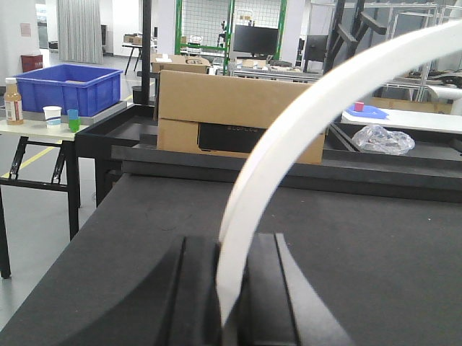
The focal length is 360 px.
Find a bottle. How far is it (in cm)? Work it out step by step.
Pixel: (11, 101)
Edges: (11, 77), (15, 124)
Apparent size = sqrt((15 - 11)^2 + (124 - 77)^2) = 47 px
Real size ≈ 18.7 cm
Depth = focal length * real size / apparent size = 360 * 18.7 / 47 = 143.2 cm
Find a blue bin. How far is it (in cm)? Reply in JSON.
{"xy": [68, 86], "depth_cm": 150.9}
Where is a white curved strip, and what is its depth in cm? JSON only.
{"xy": [303, 108], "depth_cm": 8.4}
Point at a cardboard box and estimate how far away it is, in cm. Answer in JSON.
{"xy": [238, 116], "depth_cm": 96.6}
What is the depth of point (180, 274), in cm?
8.5
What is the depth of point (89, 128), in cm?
144.5
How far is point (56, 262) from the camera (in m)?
0.624
